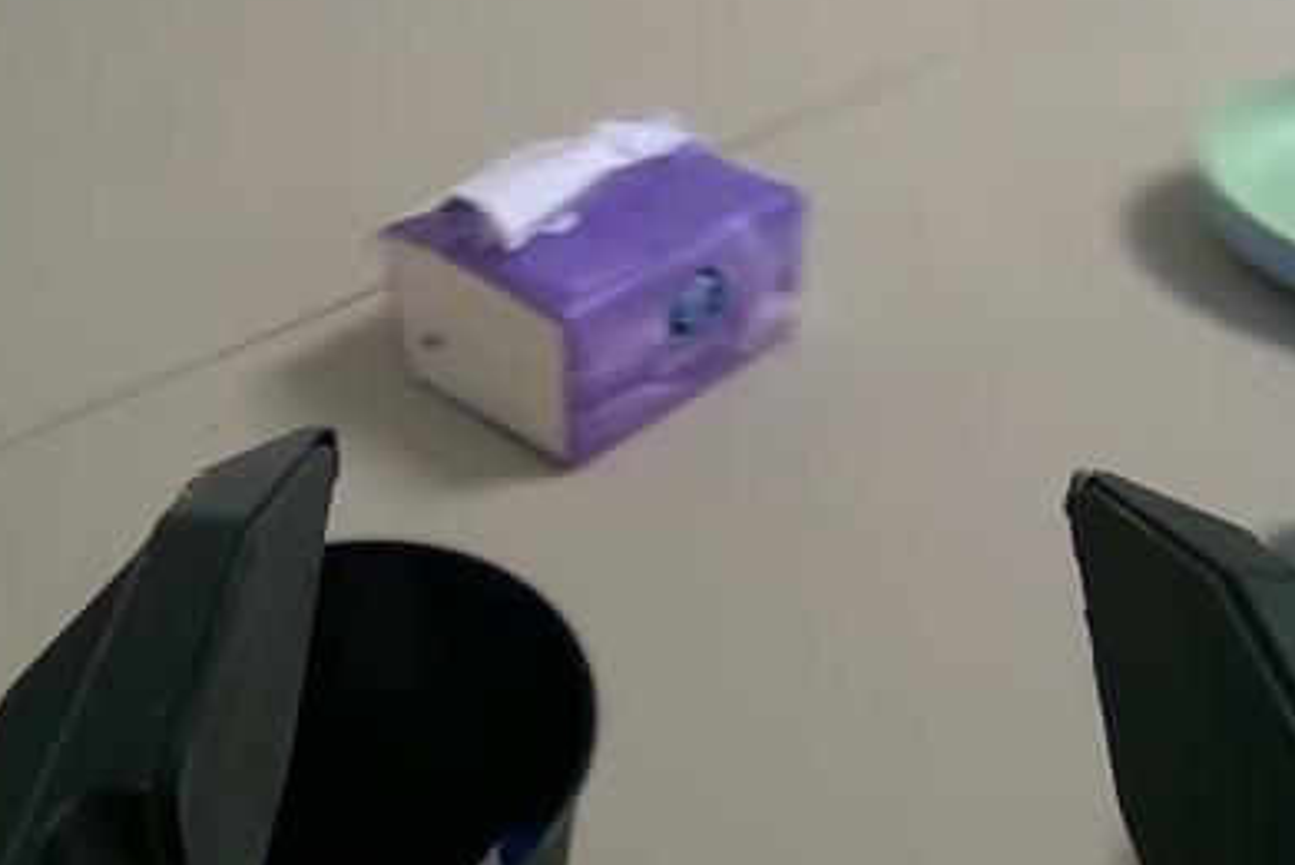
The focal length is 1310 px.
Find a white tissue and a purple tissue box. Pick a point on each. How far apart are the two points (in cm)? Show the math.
White tissue: at (528, 193), depth ~ 43.2 cm
Purple tissue box: at (571, 339), depth ~ 40.8 cm
Gap in the image plane ~ 5.2 cm
Depth gap = 43.2 - 40.8 = 2.4 cm
Distance = sqrt(gap in the image plane**2 + depth gap**2) = sqrt(5.2**2 + 2.4**2) = 5.7 cm
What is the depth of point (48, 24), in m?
0.833
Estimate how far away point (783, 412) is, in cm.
46.2
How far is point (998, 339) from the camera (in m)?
0.498
